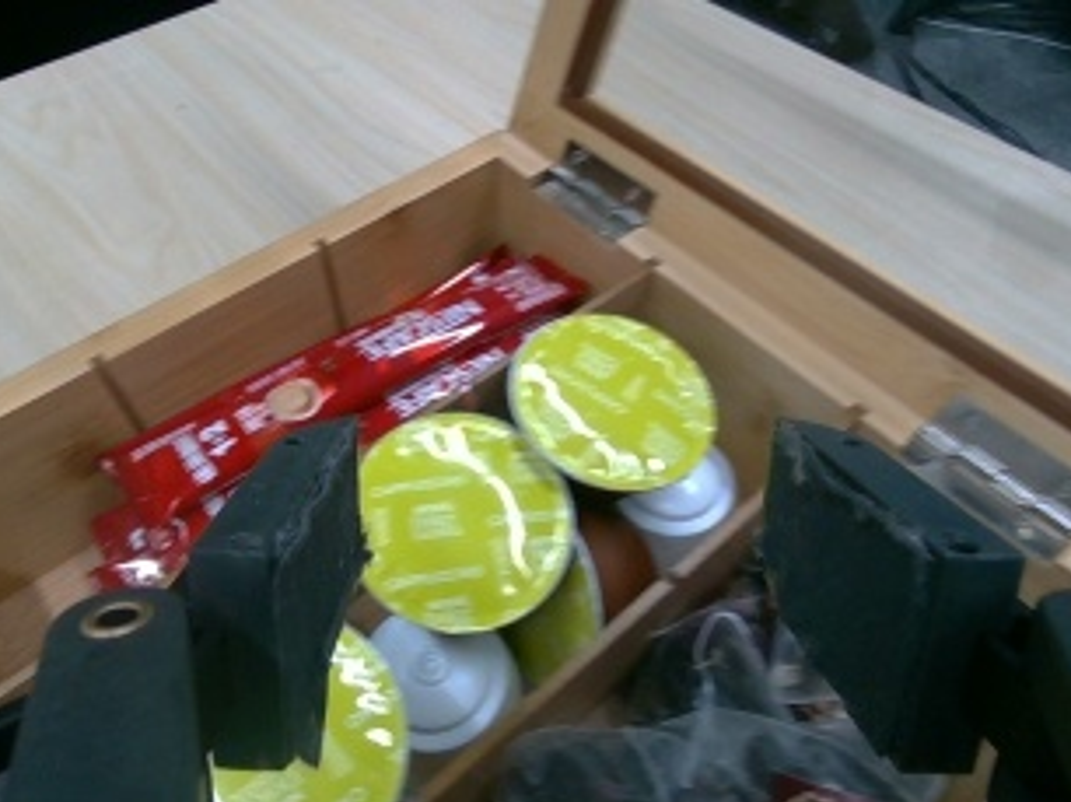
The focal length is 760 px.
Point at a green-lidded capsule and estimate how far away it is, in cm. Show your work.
Pixel: (467, 523)
Opposite edges: (467, 415), (467, 632)
Apparent size = 632 − 415 = 217 px
Physical size ≈ 5.2 cm
Depth = focal length × physical size ÷ apparent size = 760 × 5.2 ÷ 217 = 18.2 cm
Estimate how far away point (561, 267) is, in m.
0.255
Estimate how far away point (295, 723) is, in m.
0.074
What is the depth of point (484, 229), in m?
0.267
